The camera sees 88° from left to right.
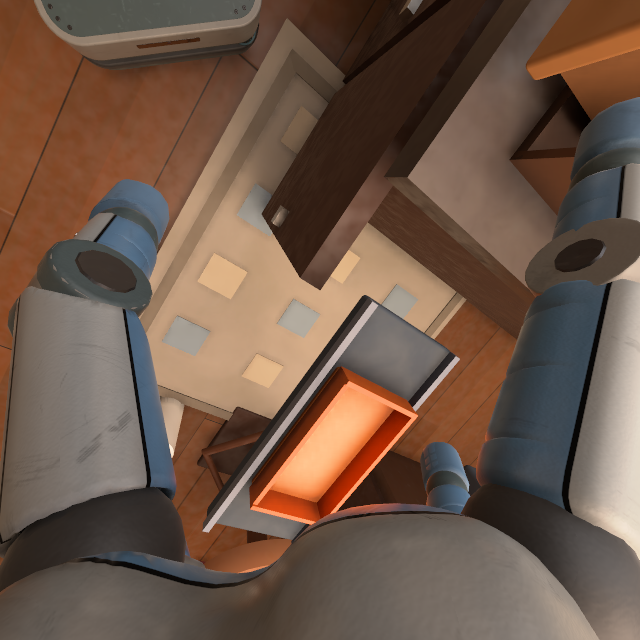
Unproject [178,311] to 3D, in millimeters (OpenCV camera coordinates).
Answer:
(-511, -31, 1188)

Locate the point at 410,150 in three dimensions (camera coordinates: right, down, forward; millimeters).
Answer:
(82, -153, 297)

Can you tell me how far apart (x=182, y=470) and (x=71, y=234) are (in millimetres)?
1078

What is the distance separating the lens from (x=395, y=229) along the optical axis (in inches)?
37.10

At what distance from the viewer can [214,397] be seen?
1.365 meters

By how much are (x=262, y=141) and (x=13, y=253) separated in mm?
849

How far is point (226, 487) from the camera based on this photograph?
1.162 feet

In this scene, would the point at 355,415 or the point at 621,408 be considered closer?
the point at 621,408

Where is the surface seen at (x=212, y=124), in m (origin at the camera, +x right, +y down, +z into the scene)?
(-0.329, -0.597, 1.005)

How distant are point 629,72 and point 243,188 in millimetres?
1017

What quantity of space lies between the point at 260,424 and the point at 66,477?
4.940 feet

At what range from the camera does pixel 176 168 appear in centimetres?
103.0

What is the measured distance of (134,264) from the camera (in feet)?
0.268

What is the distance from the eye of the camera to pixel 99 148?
0.966 meters

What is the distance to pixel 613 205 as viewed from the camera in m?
0.069

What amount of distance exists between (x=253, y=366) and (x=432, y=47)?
1.142 m

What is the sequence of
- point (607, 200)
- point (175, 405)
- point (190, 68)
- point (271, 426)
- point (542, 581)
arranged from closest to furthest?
1. point (542, 581)
2. point (607, 200)
3. point (271, 426)
4. point (190, 68)
5. point (175, 405)

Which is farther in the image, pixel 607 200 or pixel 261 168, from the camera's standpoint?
pixel 261 168

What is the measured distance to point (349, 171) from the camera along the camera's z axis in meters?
0.470

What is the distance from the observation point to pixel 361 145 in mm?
482

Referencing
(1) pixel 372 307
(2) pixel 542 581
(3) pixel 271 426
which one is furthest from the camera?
(3) pixel 271 426

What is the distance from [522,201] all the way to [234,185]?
947mm

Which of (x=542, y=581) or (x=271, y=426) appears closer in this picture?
(x=542, y=581)
